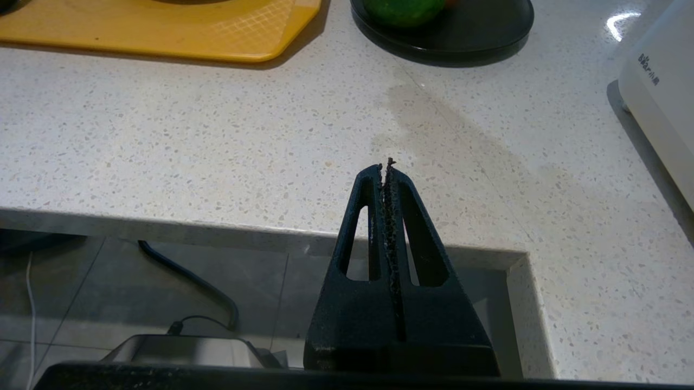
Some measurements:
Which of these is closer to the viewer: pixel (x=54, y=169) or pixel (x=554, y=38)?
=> pixel (x=54, y=169)
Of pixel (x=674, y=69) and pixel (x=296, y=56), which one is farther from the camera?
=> pixel (x=296, y=56)
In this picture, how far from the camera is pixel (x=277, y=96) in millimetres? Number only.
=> 314
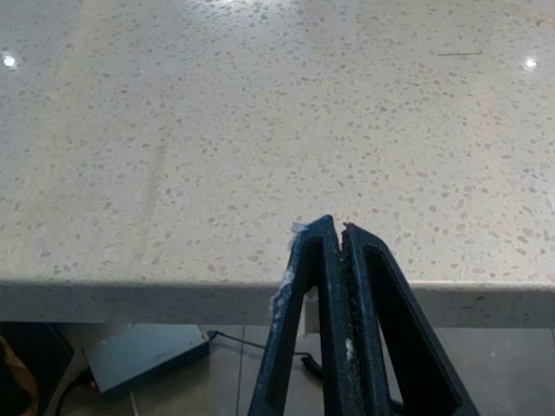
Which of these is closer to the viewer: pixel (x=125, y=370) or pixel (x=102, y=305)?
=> pixel (x=102, y=305)
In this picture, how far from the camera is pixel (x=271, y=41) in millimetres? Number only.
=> 356
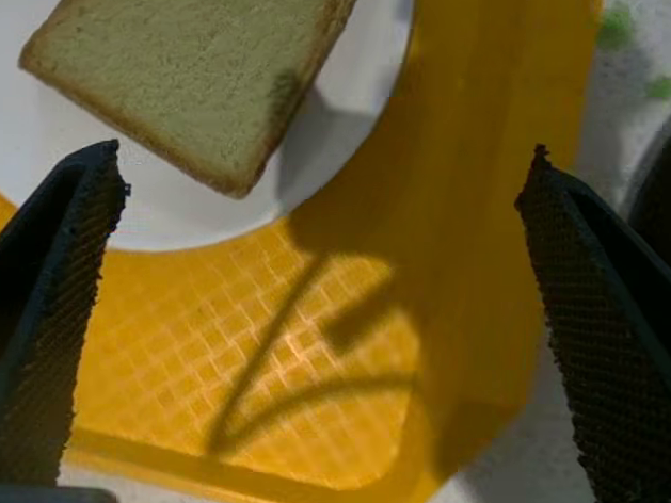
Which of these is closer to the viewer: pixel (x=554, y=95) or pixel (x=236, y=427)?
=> pixel (x=554, y=95)
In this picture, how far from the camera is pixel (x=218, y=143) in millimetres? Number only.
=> 249
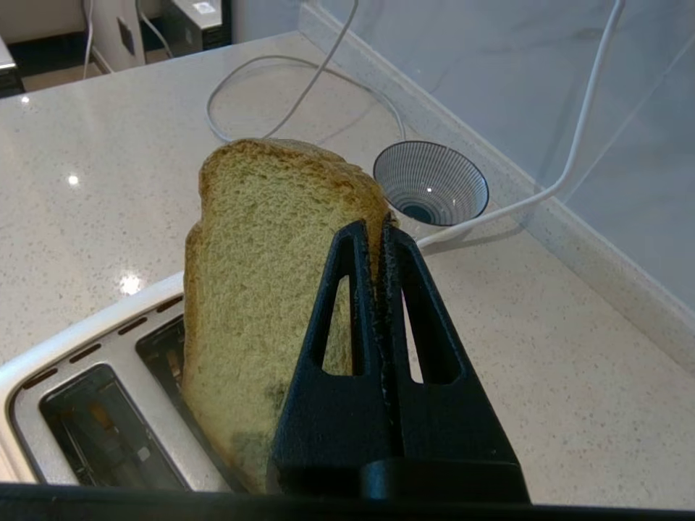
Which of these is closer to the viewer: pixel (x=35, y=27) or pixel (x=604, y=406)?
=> pixel (x=604, y=406)
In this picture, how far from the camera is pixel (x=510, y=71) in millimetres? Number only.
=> 481
